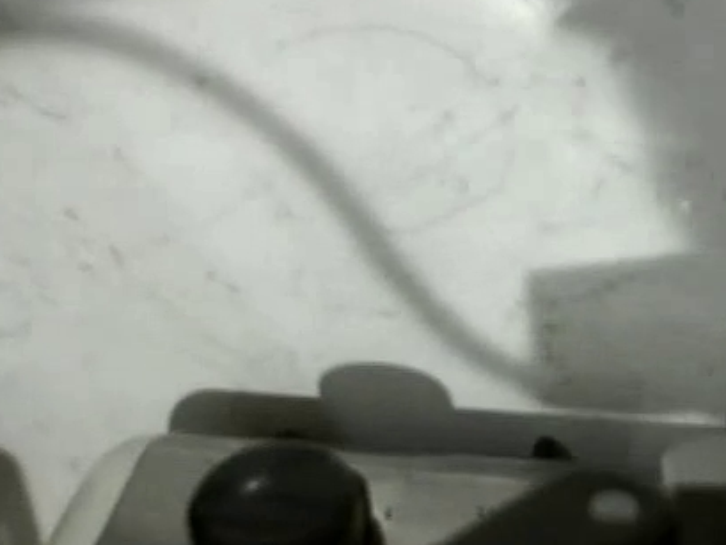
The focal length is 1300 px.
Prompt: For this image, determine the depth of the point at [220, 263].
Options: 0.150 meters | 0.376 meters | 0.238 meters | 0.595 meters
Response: 0.238 meters

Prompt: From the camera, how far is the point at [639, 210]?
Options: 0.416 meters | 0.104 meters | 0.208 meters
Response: 0.208 meters

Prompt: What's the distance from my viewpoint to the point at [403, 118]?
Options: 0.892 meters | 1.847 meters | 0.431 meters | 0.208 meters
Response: 0.208 meters

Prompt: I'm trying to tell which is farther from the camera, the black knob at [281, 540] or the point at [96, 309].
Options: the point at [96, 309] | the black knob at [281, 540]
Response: the point at [96, 309]

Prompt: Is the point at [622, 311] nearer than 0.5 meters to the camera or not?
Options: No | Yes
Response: Yes

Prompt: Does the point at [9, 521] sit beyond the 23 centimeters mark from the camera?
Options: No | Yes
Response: Yes

